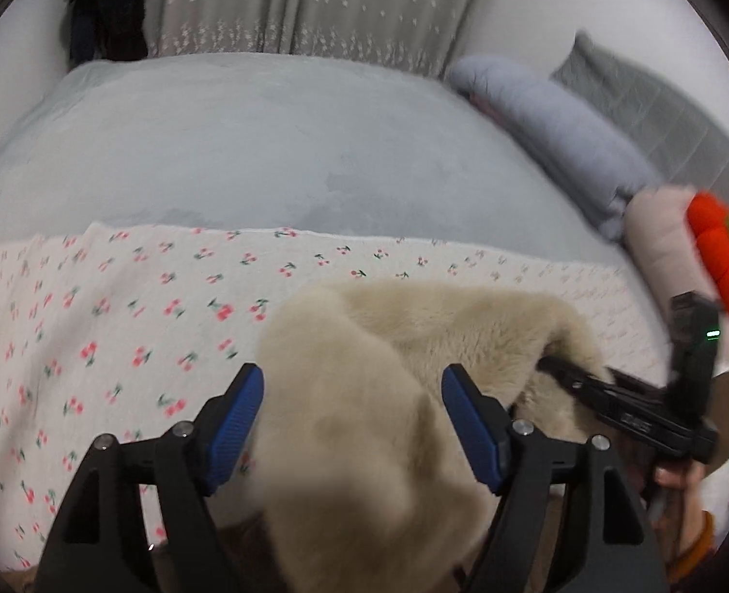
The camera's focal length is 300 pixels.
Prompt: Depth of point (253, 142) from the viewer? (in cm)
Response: Roughly 33.7 cm.

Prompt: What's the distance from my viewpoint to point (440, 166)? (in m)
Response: Somewhere near 0.421 m.

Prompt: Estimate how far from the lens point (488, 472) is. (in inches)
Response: 2.8 in or so.

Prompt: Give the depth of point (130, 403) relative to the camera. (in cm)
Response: About 11.9 cm.

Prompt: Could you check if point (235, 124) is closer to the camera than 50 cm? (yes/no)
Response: Yes.

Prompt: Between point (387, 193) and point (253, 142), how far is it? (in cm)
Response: Best guess: 19.1 cm.

